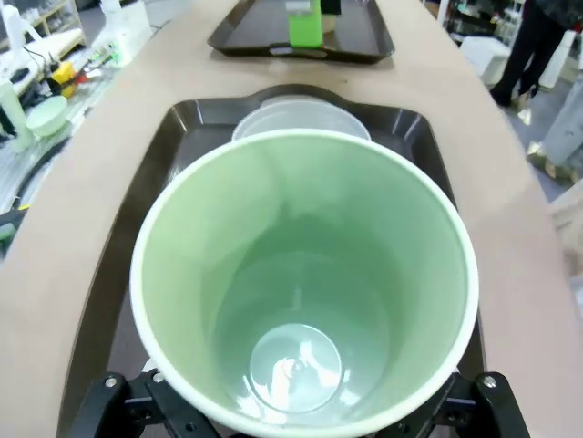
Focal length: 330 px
what is distance between the spot at pixel 301,324 and the spot at pixel 483,78
In inches, please. Leave out the unit. 102.6
What's the additional depth of the spot at pixel 492,275 compared with the spot at pixel 511,359? In inches, please. Leave out the unit. 1.7
Figure out the depth difference between the spot at pixel 474,247 and the closer spot at pixel 284,298
In inches, please. Leave out the unit. 3.8
Tell me how far it is between the spot at pixel 284,298 and the spot at pixel 50,117. In inches, please. Leave out the unit. 28.2
